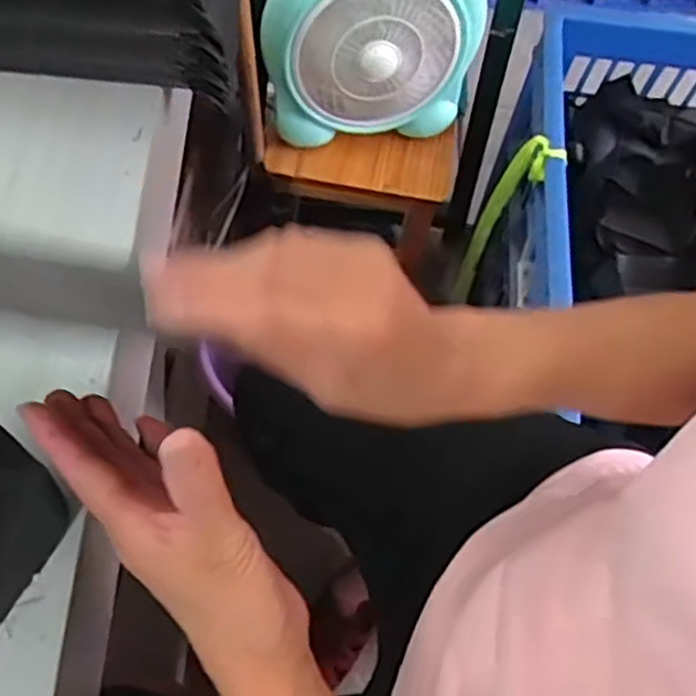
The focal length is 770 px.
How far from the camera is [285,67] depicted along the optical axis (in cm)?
83.6

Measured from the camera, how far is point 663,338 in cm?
40.6

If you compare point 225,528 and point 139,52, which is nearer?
point 225,528

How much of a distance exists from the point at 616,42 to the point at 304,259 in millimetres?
824

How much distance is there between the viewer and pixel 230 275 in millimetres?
324

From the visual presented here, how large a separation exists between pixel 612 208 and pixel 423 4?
1.043 ft

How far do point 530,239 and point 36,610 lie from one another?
0.745 m

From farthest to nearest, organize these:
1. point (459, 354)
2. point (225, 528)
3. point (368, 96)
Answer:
point (368, 96), point (459, 354), point (225, 528)

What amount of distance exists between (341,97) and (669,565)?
2.418ft

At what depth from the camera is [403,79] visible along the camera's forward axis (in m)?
0.859

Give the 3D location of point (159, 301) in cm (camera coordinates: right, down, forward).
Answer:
(-7.9, -2.0, 31.8)

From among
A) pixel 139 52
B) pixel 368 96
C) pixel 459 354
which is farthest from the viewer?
pixel 368 96

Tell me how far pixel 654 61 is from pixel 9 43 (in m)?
0.802

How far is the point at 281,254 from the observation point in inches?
13.24

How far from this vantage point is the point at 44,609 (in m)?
0.416

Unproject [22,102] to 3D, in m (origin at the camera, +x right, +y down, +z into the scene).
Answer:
(-0.246, -0.185, 0.569)

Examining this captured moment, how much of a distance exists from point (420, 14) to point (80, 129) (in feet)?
1.421

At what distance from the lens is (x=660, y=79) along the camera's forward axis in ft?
3.451

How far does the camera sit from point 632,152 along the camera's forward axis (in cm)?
93.0

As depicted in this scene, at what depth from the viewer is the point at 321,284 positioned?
32.8 centimetres

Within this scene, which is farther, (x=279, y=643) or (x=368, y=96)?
(x=368, y=96)

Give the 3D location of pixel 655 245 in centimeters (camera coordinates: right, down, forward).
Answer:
(35.2, -11.9, 91.8)

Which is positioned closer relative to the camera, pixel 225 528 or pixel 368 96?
pixel 225 528
